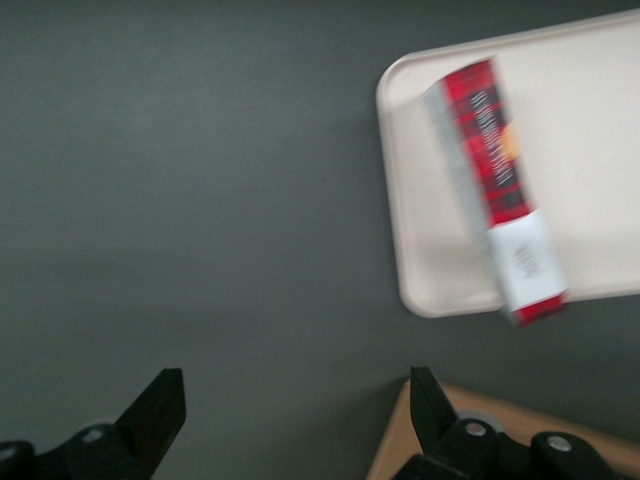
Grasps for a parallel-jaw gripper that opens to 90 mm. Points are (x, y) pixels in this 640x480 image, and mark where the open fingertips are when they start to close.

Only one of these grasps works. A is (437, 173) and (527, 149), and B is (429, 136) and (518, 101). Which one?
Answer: A

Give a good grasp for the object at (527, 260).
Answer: [[460, 218], [530, 189]]

